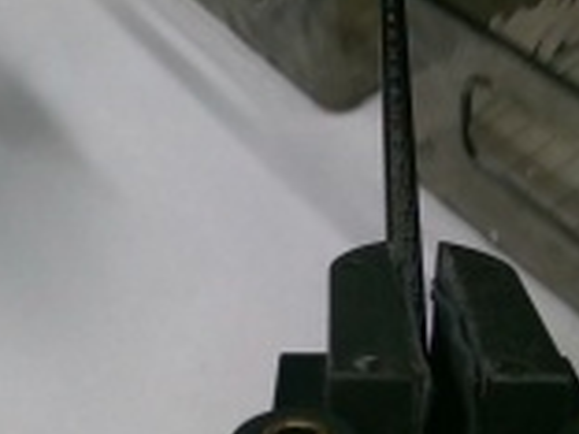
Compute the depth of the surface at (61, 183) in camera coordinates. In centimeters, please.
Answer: 28.7
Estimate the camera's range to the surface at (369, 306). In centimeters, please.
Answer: 8.5
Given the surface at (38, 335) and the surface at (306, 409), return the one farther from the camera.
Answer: surface at (38, 335)
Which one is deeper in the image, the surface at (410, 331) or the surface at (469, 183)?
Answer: surface at (469, 183)
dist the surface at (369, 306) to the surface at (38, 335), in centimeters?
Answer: 18.4
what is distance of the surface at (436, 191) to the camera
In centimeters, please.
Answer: 25.3
